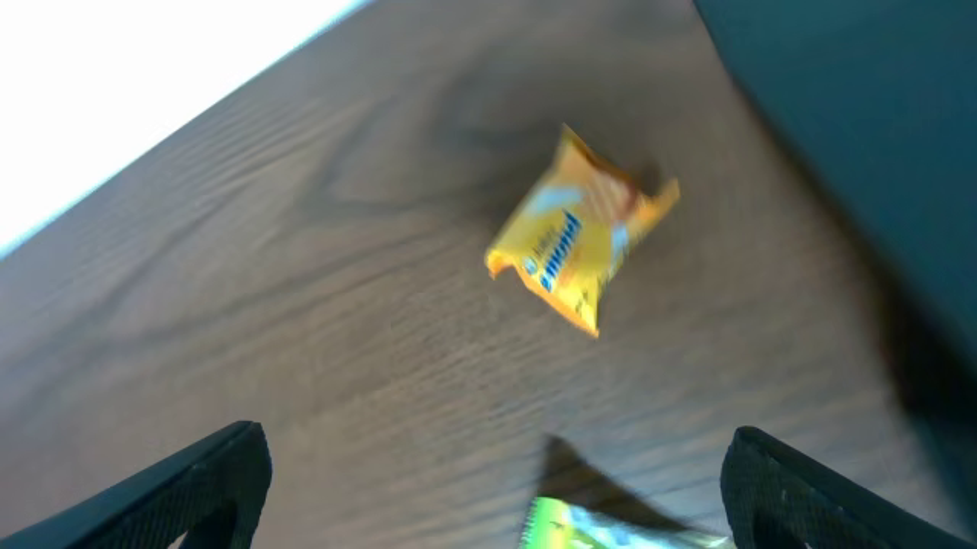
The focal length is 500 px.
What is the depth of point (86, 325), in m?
0.324
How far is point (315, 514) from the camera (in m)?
0.261
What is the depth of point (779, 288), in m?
0.211
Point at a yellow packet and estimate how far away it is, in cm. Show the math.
Pixel: (585, 215)
Endpoints: (540, 295), (616, 168)
Span in pixels = sqrt((616 - 540)^2 + (295 - 168)^2) = 148 px
True span ≈ 6.4 cm
Depth = focal length * true span / span in pixels = 500 * 6.4 / 148 = 21.6 cm
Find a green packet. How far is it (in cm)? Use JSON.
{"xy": [568, 526], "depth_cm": 19.7}
